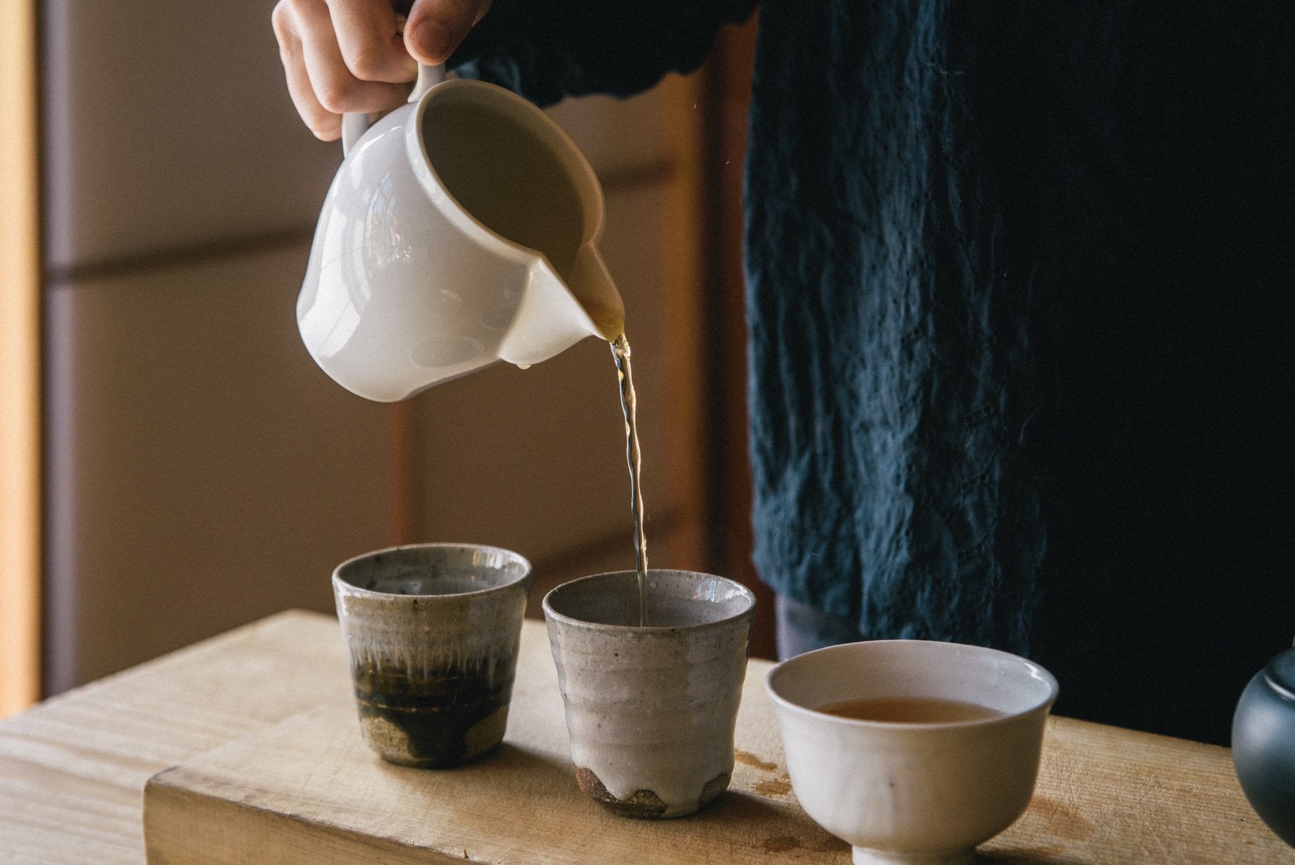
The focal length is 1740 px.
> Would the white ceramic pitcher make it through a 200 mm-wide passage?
Yep.
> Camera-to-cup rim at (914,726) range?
483 mm.
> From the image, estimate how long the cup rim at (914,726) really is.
85 mm.
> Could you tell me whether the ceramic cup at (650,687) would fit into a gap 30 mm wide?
Nope.
